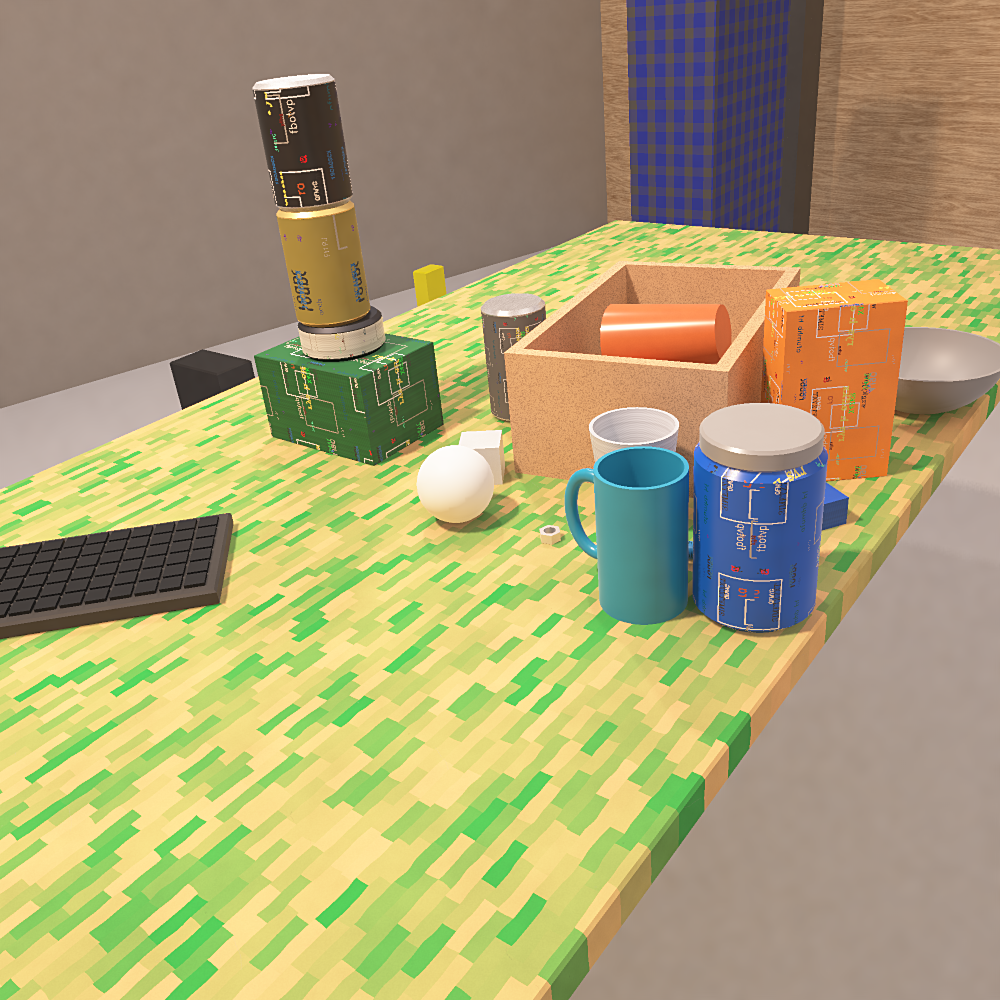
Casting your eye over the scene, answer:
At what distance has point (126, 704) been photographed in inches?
25.60

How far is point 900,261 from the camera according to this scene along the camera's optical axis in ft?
4.544

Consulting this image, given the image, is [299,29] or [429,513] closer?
[429,513]

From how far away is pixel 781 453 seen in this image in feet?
1.933

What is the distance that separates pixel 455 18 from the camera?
4.144 metres

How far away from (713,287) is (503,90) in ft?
12.401

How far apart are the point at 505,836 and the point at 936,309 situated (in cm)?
96.4

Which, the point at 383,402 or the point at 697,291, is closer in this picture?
the point at 383,402

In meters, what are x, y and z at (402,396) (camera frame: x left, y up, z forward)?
(0.098, 0.104, 0.952)

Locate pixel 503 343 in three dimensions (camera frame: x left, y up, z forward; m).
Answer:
(-0.004, 0.158, 0.959)

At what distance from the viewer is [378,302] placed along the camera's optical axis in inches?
169.84

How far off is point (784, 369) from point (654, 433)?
4.66 inches

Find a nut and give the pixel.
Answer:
[550, 534]

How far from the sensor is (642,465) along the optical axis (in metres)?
0.685

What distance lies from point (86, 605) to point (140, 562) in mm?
60

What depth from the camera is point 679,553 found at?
65.9cm

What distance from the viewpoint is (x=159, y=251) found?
3.704m

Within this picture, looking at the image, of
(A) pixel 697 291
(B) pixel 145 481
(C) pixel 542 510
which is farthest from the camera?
(A) pixel 697 291

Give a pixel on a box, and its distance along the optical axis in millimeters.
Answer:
(352, 398), 916 millimeters
